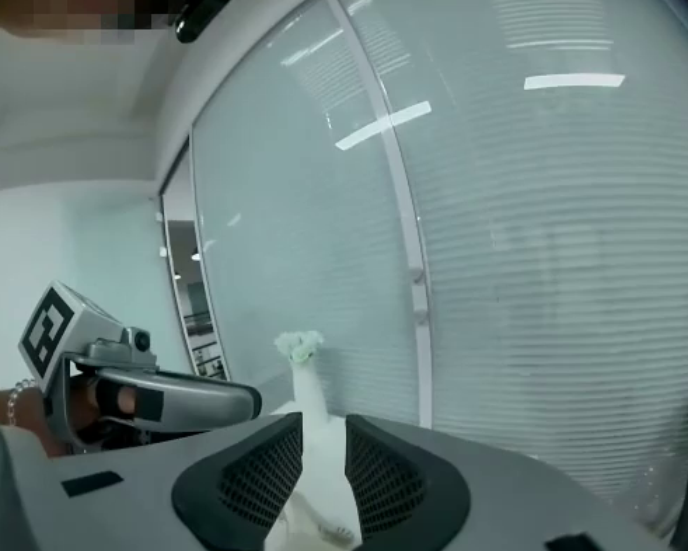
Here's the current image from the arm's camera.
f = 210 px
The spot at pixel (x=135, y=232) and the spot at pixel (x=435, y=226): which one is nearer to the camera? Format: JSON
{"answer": "spot at pixel (x=435, y=226)"}
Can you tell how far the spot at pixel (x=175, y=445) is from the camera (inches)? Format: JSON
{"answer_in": 1.9}
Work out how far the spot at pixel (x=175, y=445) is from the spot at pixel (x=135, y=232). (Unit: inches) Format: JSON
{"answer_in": 85.4}
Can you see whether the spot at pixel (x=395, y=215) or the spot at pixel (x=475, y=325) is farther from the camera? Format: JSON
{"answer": "spot at pixel (x=395, y=215)"}
